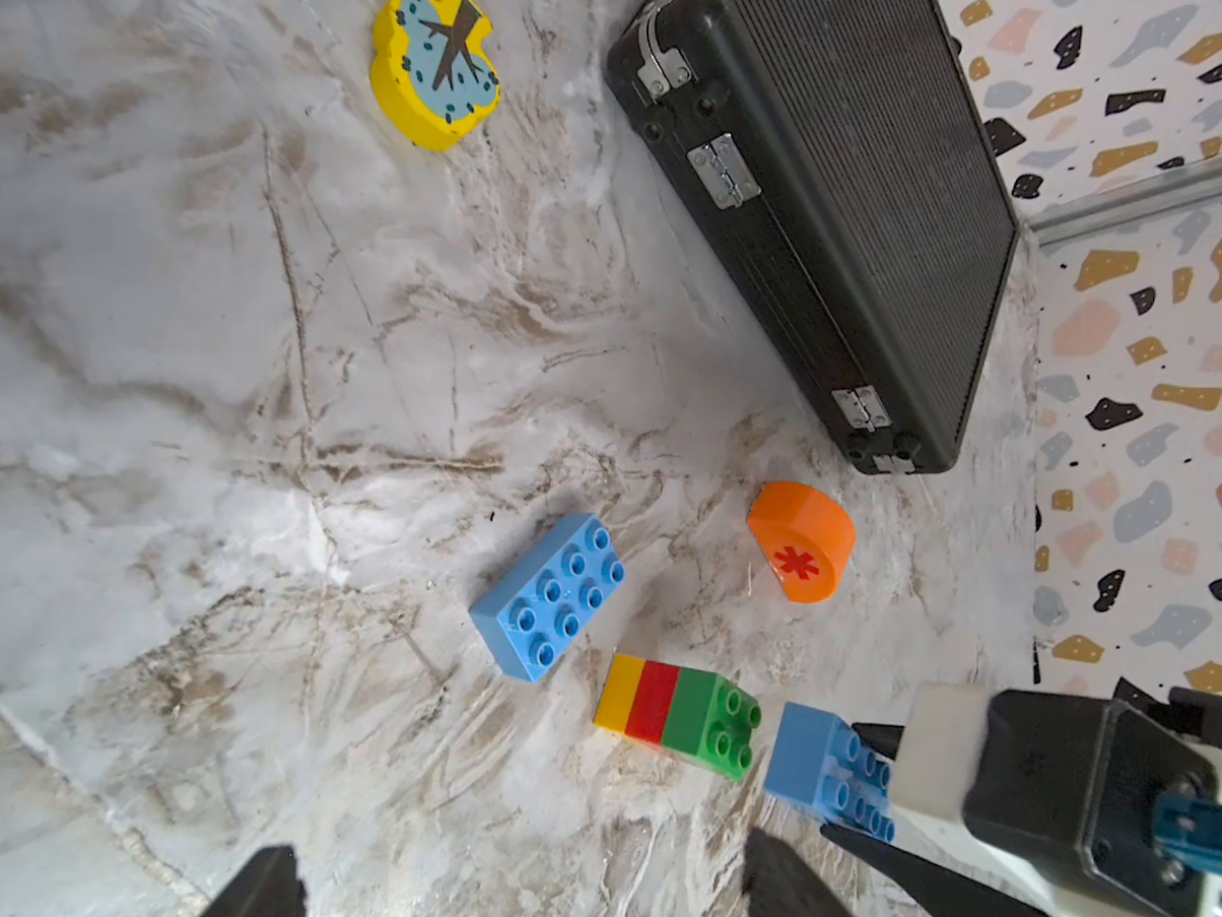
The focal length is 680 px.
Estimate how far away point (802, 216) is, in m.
0.326
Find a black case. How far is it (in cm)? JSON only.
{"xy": [784, 76], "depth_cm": 30.7}
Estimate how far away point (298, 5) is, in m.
0.236
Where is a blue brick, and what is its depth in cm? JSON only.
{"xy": [533, 613], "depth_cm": 25.8}
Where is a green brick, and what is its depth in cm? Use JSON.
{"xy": [716, 715], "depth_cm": 26.9}
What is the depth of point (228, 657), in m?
0.213
